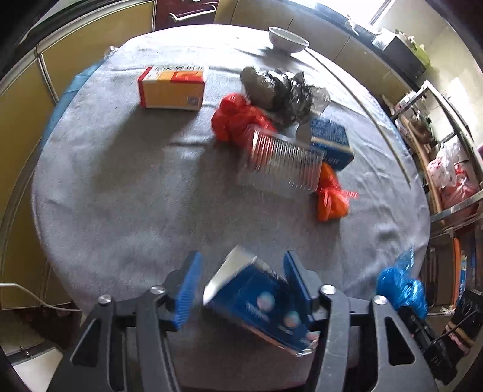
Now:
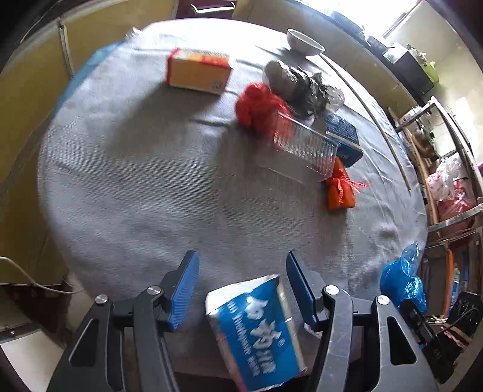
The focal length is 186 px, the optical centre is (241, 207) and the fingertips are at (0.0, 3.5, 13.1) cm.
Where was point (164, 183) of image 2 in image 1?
[147, 213]
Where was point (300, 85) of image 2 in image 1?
[279, 91]
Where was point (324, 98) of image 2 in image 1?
[307, 100]
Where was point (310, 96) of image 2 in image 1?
[291, 101]
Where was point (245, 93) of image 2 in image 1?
[220, 108]
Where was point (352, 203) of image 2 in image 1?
[344, 213]
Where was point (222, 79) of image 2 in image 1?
[197, 95]
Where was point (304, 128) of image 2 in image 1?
[283, 141]
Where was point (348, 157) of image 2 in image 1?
[338, 161]
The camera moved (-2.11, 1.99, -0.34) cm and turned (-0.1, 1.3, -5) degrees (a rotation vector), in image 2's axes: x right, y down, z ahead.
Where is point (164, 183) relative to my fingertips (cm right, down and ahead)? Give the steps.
In image 1: (147, 213)
Lens distortion: too large to triangulate
Depth ≈ 15.7 cm
Right of the camera ≈ -6.9 cm
Down from the camera ≈ -2.2 cm
From the fingertips = (right, down, depth) − fingertips = (-6.9, -2.2, 15.7) − (0.0, 3.5, 13.1) = (-6.9, -5.7, 2.6) cm
Between the fingers? no
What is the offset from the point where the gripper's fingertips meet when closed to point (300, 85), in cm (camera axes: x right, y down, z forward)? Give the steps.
In image 1: (279, 91)
Lens distortion: too large to triangulate
Depth ≈ 18.8 cm
Right of the camera ≈ 7.4 cm
Down from the camera ≈ -15.3 cm
From the fingertips = (right, down, depth) − fingertips = (7.4, -15.3, 18.8) − (0.0, 3.5, 13.1) = (7.4, -18.8, 5.7) cm
Between the fingers? no
